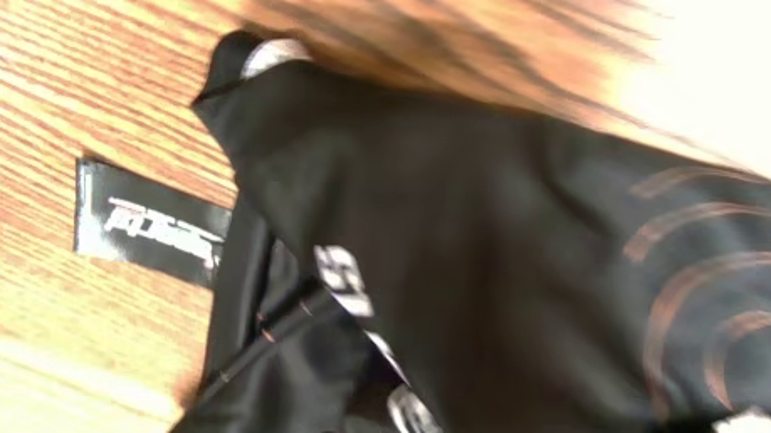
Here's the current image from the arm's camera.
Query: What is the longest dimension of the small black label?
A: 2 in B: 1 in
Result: A
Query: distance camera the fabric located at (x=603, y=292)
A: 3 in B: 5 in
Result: B
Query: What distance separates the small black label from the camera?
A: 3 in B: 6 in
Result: B
